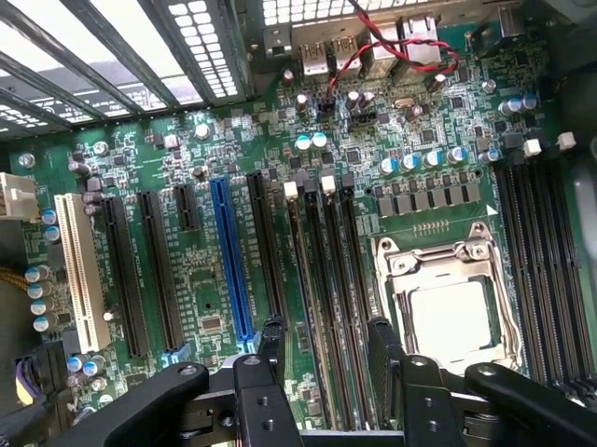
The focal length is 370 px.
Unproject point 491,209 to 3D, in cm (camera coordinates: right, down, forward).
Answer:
(11.4, -1.0, 21.6)

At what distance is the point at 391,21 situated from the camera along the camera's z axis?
185 mm

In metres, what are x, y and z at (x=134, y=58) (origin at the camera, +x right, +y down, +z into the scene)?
(-0.066, -0.069, 0.148)

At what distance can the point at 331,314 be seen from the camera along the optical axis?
21.0 centimetres

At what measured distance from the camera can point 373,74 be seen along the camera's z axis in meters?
0.205

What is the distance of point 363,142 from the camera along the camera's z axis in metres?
0.213

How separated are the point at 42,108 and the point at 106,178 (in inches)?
1.80

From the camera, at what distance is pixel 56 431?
0.626ft

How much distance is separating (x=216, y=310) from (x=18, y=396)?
109mm

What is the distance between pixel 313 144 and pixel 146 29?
102 mm

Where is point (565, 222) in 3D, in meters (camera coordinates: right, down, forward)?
(0.159, -0.003, 0.215)

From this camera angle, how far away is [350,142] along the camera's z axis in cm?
21.3

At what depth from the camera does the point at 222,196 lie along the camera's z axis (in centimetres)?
20.3

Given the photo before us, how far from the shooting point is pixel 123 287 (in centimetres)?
20.1

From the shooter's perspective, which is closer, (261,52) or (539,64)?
(261,52)

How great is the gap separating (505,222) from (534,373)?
0.091m

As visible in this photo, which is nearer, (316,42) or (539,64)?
(316,42)

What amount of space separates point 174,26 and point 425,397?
140 millimetres

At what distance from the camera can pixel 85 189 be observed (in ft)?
0.677

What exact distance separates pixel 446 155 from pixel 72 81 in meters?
0.195
